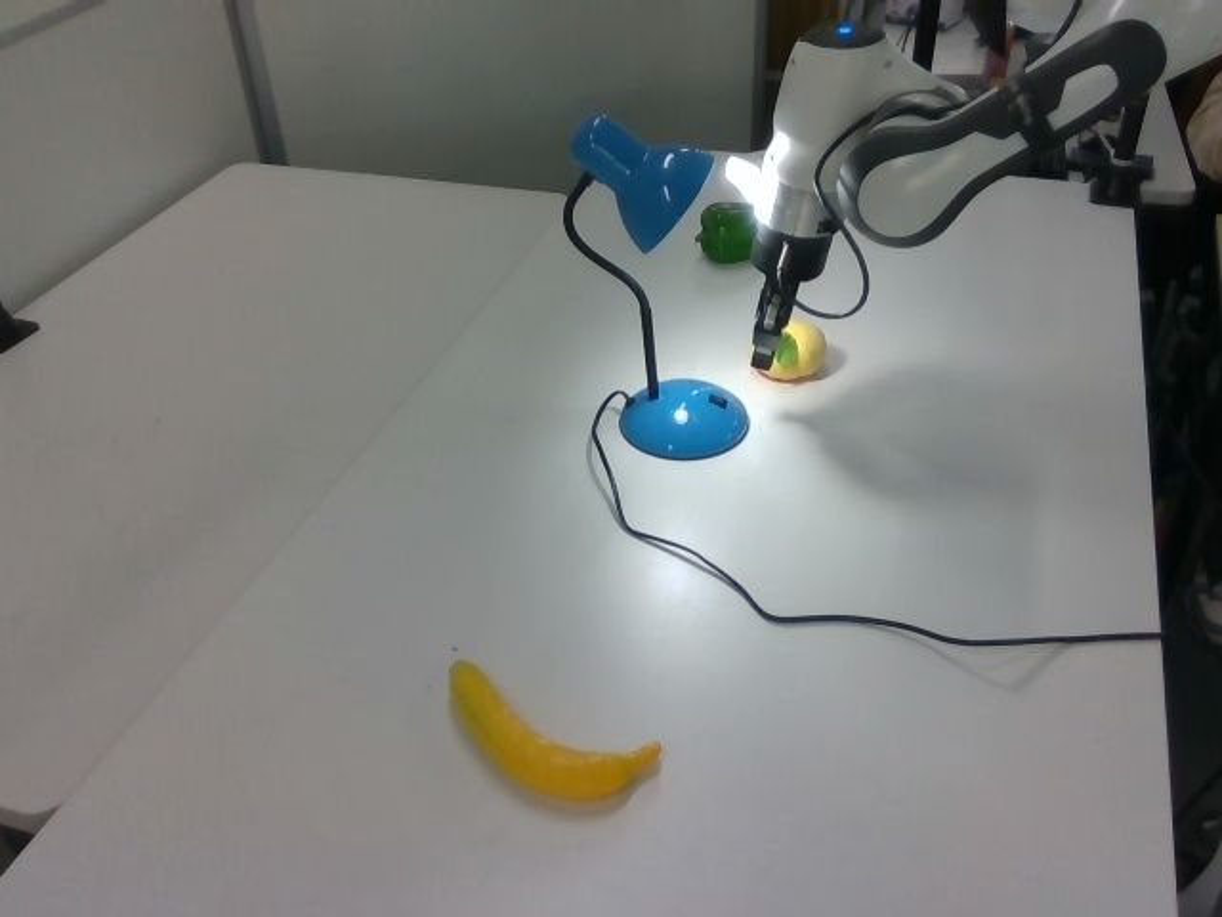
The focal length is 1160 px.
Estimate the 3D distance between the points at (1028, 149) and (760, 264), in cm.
29.1
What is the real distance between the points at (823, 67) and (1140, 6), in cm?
24.4
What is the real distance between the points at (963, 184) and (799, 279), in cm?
22.5
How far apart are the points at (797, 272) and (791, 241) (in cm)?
3.0
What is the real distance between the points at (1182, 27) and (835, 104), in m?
0.27
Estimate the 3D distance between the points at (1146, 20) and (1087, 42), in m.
0.04
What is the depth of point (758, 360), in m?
1.21
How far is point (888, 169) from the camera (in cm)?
92.4
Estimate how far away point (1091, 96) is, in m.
0.86
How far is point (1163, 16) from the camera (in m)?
0.84
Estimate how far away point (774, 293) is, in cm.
113.0
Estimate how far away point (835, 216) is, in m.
1.07
